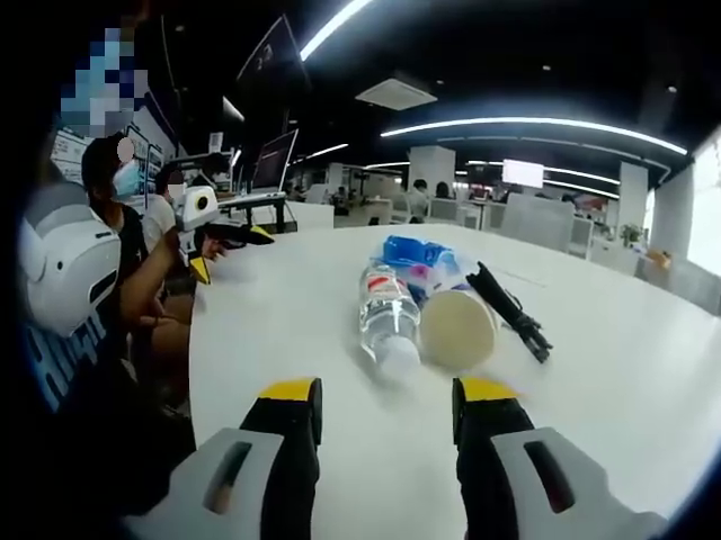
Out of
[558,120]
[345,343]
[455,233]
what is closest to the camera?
[345,343]

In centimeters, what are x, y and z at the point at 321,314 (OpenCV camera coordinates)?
(-7.8, 5.2, 29.1)

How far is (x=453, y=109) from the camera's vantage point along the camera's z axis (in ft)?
11.287

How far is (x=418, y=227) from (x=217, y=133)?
463.5cm

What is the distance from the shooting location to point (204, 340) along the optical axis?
204 mm

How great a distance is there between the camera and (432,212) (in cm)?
330.4

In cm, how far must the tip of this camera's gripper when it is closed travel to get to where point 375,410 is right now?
5.8

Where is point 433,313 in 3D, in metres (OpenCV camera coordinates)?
(0.044, 0.036, 0.208)

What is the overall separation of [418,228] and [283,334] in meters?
0.870

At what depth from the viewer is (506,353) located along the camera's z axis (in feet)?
0.732

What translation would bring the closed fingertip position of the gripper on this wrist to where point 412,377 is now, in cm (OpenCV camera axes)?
(1.4, 3.6, 6.6)

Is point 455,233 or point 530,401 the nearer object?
point 530,401

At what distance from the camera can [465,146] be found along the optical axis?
15.306 feet

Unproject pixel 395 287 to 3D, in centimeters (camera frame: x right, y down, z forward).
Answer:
(1.3, 1.4, 24.2)

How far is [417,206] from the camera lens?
3442mm

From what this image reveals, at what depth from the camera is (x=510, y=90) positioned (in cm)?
233.7

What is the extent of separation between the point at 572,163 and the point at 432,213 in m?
3.809

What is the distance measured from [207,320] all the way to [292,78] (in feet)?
2.649

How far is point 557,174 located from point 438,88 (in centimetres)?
324.1

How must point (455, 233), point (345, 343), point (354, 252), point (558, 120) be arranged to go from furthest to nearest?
point (558, 120), point (455, 233), point (354, 252), point (345, 343)

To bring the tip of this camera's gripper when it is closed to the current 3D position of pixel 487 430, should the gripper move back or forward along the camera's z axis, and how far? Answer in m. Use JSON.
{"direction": "back", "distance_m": 0.065}

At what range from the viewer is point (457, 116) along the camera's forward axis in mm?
3665

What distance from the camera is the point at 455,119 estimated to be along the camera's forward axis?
3752 millimetres

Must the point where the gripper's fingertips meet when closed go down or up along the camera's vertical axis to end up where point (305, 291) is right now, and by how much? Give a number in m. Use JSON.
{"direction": "up", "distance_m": 0.027}

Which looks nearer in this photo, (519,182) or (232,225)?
(232,225)

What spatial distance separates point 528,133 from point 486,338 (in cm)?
534.6
